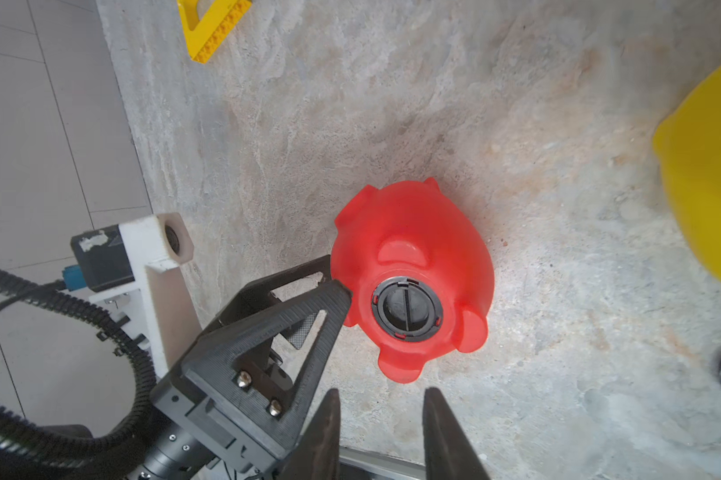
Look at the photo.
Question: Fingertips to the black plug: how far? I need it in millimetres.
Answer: 86 mm

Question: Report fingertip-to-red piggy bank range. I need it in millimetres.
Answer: 86 mm

